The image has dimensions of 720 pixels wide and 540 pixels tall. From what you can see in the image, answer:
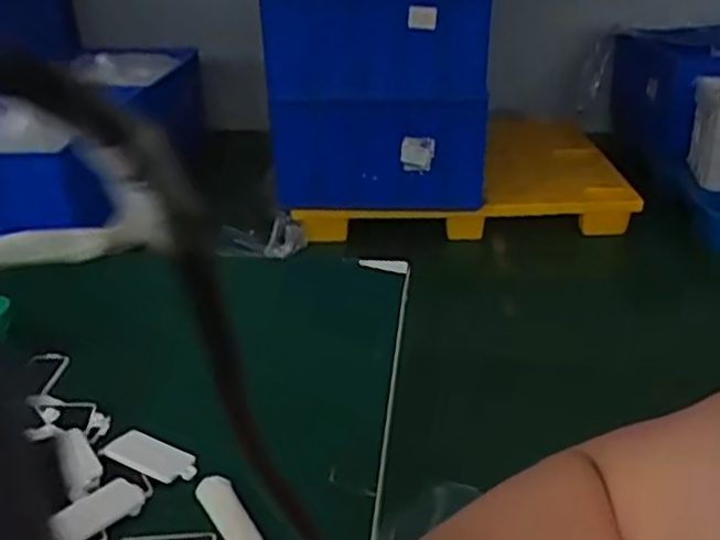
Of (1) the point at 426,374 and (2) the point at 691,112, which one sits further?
(2) the point at 691,112

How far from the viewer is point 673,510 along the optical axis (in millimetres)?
292

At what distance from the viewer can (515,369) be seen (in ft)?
6.316

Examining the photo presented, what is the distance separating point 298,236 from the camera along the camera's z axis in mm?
2250

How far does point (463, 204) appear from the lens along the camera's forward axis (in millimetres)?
2272

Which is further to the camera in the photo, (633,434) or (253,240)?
(253,240)

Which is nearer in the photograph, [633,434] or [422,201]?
[633,434]

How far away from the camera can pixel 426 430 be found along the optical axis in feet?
6.497

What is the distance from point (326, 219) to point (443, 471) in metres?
0.805

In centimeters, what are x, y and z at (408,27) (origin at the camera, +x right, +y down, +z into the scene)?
(12.5, -62.7, 196.5)

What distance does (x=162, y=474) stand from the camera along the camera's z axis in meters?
0.530

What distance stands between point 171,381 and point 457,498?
1.374ft

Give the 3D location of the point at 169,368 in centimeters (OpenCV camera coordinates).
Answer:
(-26.1, 13.5, 104.8)

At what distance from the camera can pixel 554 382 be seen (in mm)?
1929

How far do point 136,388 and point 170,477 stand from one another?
0.566 meters

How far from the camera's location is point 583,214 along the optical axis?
93.38 inches

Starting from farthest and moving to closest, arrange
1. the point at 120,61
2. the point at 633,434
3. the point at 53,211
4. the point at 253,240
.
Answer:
the point at 120,61 → the point at 253,240 → the point at 53,211 → the point at 633,434

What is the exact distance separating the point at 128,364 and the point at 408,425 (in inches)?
40.06

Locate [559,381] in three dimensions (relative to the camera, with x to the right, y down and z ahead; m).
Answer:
(0.506, 0.283, 1.922)

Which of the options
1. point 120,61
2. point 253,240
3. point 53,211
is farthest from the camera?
point 120,61

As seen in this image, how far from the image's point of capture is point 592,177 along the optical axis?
2498 millimetres

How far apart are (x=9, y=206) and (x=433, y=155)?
1.116 m

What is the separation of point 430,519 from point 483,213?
1.371 meters
